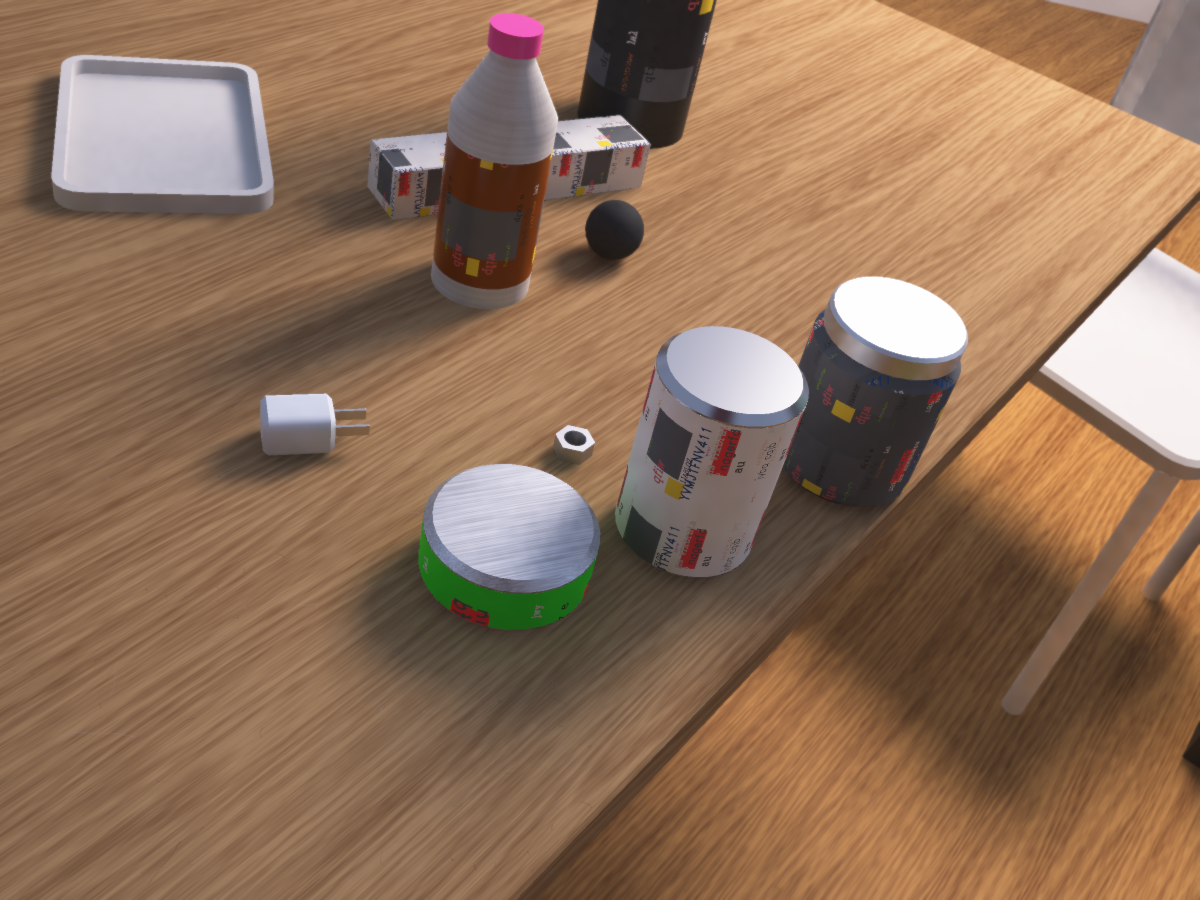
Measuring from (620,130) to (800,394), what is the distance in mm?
396

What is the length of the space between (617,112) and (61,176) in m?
0.405

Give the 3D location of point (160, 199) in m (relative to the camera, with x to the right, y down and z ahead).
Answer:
(-0.277, -0.158, 0.767)

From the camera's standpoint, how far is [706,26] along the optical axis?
0.917 m

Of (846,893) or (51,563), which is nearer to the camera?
(51,563)

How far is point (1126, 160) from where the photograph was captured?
1.120m

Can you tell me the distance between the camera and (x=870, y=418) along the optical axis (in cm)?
63.6

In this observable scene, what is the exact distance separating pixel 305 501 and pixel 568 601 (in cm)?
14.5

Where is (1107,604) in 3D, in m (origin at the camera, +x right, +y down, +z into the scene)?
(0.751, 0.229, 1.802)

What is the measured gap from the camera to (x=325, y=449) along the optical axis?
0.631 m

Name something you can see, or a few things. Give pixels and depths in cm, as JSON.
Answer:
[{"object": "ball", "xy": [614, 229], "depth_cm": 80.1}, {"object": "jar", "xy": [873, 389], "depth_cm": 62.5}]

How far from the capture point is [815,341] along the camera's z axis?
646mm

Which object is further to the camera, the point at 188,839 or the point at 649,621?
the point at 649,621

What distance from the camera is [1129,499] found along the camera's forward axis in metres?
2.004

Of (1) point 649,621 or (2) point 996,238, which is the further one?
(2) point 996,238

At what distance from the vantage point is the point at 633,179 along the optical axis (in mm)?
902

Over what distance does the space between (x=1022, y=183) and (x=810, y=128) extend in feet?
0.614

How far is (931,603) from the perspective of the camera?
5.692ft
